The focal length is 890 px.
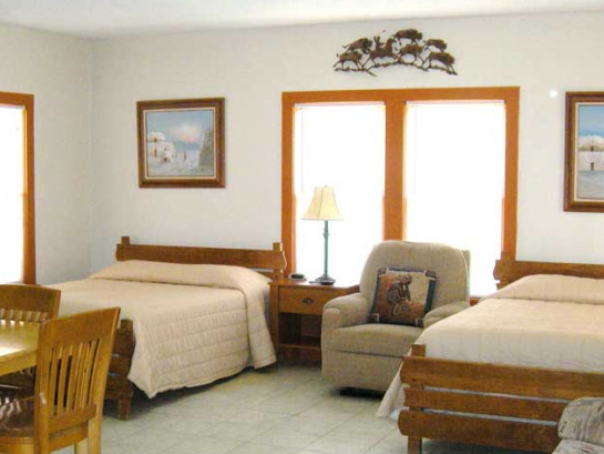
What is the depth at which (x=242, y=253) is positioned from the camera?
6.93 meters

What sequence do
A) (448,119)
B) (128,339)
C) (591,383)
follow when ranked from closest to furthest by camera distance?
(591,383), (128,339), (448,119)

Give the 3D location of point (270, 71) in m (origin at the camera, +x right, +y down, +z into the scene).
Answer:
(-0.24, -1.19, 6.88)

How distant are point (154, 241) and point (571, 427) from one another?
480cm

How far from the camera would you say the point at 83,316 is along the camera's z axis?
3223mm

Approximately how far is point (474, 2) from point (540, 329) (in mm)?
2342

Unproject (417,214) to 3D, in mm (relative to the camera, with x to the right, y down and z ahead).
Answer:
(841, -89, 6489)

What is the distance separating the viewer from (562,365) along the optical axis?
162 inches

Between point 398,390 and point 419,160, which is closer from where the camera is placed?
point 398,390

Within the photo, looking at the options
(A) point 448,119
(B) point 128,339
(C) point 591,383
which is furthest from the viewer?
(A) point 448,119

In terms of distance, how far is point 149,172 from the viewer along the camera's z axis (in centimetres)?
737

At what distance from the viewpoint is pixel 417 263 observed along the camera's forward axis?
6001mm

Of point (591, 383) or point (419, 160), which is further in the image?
point (419, 160)

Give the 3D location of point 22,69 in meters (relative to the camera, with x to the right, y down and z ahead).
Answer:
(-2.14, -1.21, 6.92)

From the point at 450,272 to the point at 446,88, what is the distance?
4.41ft

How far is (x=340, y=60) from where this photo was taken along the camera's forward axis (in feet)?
21.6

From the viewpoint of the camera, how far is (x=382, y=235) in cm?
655

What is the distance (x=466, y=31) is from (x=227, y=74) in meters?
1.91

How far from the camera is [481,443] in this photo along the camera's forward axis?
4.21m

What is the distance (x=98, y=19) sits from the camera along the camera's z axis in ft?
21.2

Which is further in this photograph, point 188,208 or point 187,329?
point 188,208

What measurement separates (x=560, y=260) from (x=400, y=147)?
139 cm

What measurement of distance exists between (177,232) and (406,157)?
203 cm
